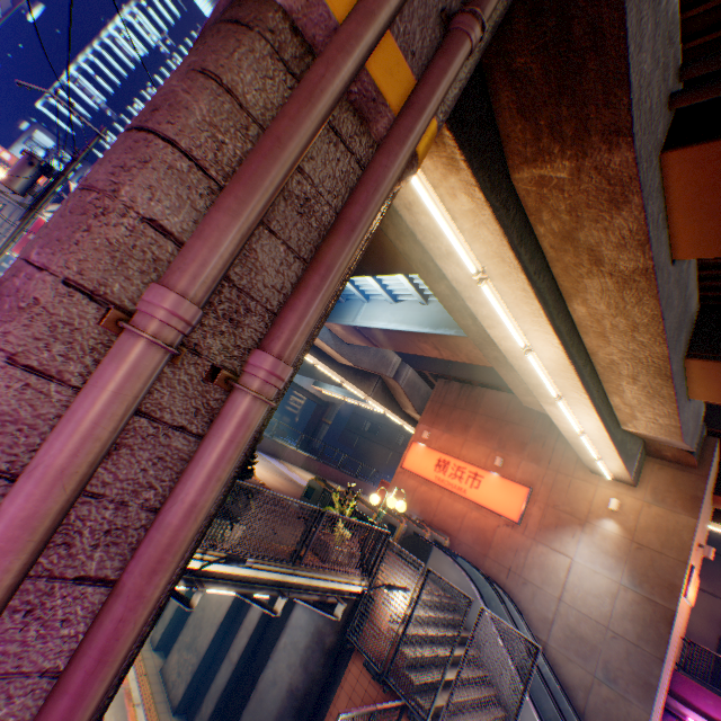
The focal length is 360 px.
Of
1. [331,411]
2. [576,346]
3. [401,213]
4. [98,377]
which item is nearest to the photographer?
[98,377]

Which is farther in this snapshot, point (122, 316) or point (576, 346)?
point (576, 346)

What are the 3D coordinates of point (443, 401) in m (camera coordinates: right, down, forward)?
(4.78, 2.37, 20.81)

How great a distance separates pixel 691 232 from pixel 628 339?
2193 mm

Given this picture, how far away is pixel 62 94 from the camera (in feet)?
183

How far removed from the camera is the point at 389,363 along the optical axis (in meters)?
22.1

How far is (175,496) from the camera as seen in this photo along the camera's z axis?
64.4 inches

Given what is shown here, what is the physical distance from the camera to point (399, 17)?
2.30 metres

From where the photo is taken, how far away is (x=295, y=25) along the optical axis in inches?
78.6

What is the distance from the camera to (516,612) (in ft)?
44.2

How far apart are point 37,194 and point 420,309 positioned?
15.9 m

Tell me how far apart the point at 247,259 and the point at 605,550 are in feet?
54.2

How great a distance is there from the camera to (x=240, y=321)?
6.64ft

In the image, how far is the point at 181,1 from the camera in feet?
211

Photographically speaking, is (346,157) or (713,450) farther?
(713,450)

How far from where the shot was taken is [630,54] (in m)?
3.54

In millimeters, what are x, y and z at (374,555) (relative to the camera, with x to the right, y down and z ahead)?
(357, 4952, 9133)

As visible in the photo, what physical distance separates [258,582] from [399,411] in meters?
19.0

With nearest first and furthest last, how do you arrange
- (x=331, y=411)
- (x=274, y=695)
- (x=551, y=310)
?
(x=551, y=310)
(x=274, y=695)
(x=331, y=411)

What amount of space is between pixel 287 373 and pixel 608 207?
5.08 meters

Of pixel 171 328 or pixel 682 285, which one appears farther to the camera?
pixel 682 285

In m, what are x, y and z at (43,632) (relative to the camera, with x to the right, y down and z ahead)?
(-1.43, 1.23, 1.63)

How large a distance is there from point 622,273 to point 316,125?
18.8 ft
